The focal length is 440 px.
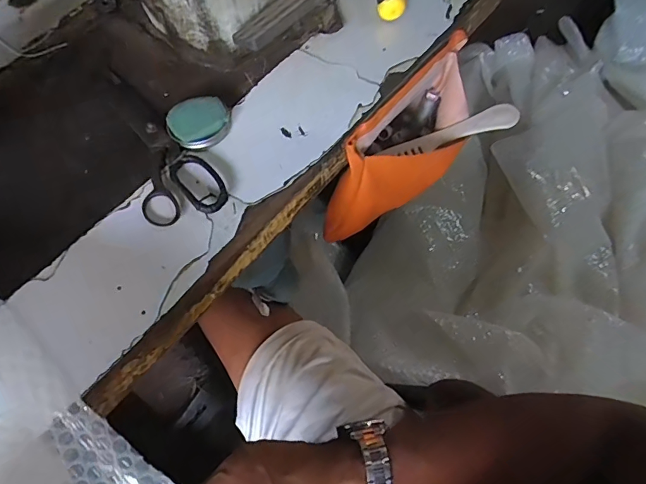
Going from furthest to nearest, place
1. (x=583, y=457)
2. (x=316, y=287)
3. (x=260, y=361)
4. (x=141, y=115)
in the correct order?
(x=316, y=287) > (x=260, y=361) > (x=141, y=115) > (x=583, y=457)

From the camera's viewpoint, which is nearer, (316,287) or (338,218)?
(338,218)

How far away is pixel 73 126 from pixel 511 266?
2.510ft

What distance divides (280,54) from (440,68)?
0.635ft

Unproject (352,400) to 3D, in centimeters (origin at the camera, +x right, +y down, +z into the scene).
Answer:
(3.2, 17.4, 48.3)

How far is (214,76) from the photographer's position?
424 mm

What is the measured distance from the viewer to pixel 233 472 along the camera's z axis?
318mm

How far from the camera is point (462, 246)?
0.91 meters

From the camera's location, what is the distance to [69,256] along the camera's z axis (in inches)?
13.66

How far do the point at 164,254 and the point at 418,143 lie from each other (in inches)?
11.74

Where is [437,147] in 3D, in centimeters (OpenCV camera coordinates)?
(12.8, -10.5, 49.3)

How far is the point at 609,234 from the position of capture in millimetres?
862

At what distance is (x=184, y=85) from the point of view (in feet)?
1.38

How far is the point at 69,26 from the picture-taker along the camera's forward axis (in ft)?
1.46

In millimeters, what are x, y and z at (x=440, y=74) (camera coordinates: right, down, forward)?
(139, -199, 524)

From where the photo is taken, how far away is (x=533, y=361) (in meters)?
0.80

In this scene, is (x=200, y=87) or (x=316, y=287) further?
(x=316, y=287)

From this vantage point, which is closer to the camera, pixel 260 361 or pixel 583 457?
pixel 583 457

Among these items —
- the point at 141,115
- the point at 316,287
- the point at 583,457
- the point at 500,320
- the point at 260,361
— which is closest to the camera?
the point at 583,457

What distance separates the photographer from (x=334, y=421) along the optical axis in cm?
46.6

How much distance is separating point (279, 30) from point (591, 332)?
729 millimetres

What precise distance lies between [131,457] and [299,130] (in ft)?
0.96

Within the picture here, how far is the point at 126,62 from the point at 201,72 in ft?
0.25
